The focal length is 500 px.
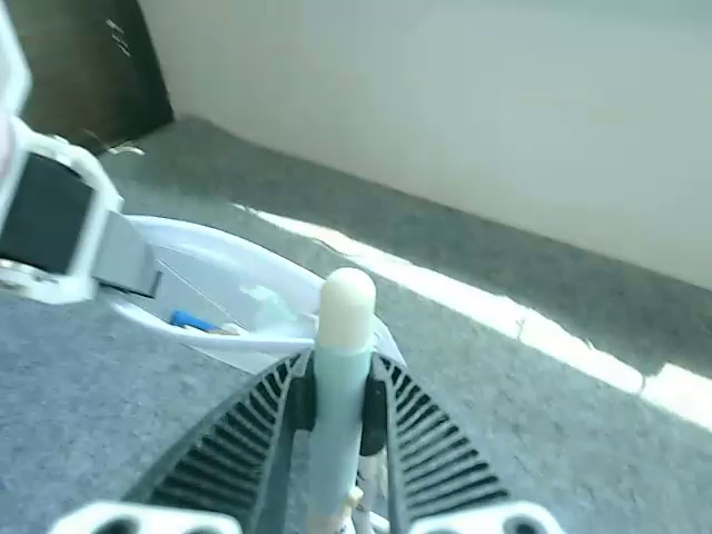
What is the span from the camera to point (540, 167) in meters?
0.481

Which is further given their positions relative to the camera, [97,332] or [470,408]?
[97,332]

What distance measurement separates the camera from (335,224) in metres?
0.549

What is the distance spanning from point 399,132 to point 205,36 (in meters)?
0.296

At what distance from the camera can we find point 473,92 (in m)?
0.478

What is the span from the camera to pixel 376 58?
516 millimetres

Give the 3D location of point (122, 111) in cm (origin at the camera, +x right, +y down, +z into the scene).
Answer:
(-35.4, -22.4, 72.5)

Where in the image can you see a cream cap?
[343, 323]

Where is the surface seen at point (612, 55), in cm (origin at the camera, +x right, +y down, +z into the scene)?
(19.0, -16.6, 39.2)

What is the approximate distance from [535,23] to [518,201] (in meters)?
0.169

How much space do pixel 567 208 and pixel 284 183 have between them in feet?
1.079

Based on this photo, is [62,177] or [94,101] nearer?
[62,177]

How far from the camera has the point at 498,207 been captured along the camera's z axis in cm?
53.3

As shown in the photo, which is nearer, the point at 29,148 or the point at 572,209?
the point at 29,148

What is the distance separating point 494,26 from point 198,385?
15.11 inches

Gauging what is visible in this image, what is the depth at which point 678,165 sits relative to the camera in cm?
41.2

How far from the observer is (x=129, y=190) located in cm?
61.9

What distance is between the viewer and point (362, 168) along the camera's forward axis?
61.7cm
